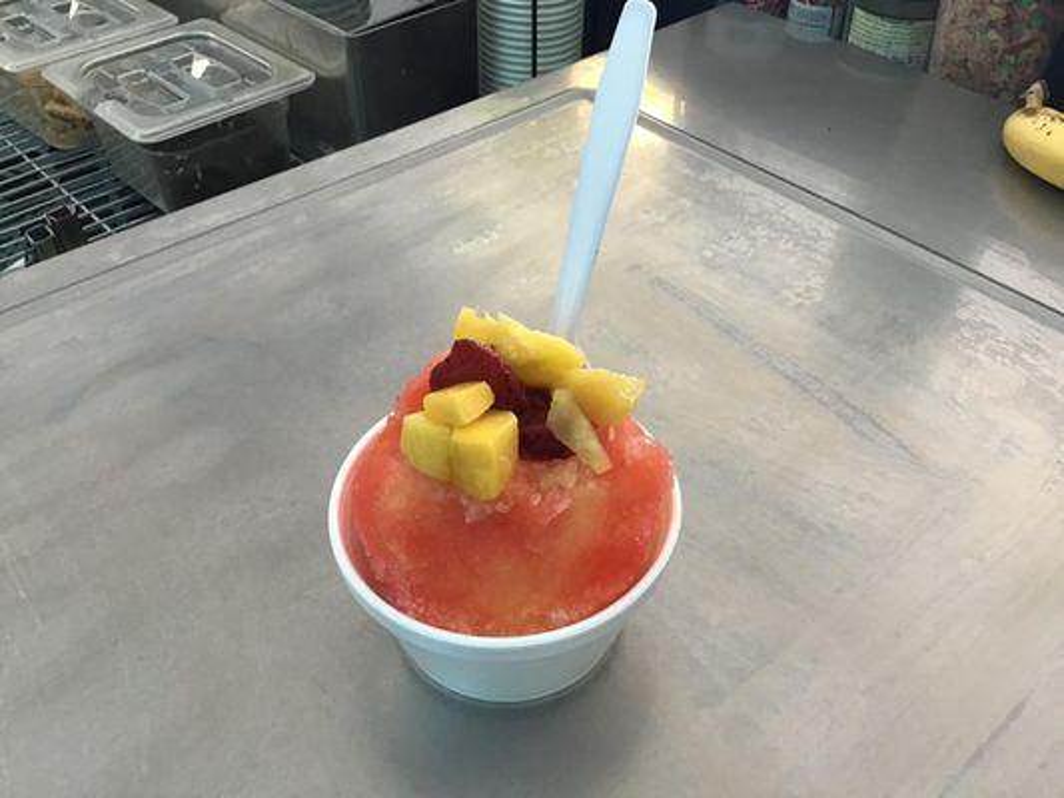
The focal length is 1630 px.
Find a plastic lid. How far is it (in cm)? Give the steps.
Position in the image: (176, 80)
Edges: (46, 78), (312, 72)
Size in pixels = √((312 - 46)² + (78 - 72)²) = 266 px
Physical size ≈ 16.2 cm
Distance = focal length · physical size / size in pixels = 1630 · 16.2 / 266 = 99.3 cm
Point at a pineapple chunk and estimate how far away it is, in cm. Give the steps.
Position in the image: (535, 354)
Edges: (496, 334), (571, 370)
Size in pixels = √((571 - 496)² + (370 - 334)²) = 83 px
Physical size ≈ 2.8 cm
Distance = focal length · physical size / size in pixels = 1630 · 2.8 / 83 = 55.0 cm
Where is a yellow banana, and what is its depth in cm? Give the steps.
Position in the image: (1037, 136)
Edges: (1027, 90), (1049, 182)
Size in pixels = √((1049 - 1027)² + (182 - 90)²) = 95 px
Physical size ≈ 5.2 cm
Distance = focal length · physical size / size in pixels = 1630 · 5.2 / 95 = 89.2 cm
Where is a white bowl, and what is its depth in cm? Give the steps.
Position in the image: (498, 655)
Edges: (346, 583), (609, 647)
Size in pixels = √((609 - 346)² + (647 - 583)²) = 271 px
Physical size ≈ 9.3 cm
Distance = focal length · physical size / size in pixels = 1630 · 9.3 / 271 = 55.9 cm
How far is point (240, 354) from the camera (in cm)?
77.3
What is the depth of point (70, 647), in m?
0.63
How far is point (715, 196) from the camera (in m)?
0.89
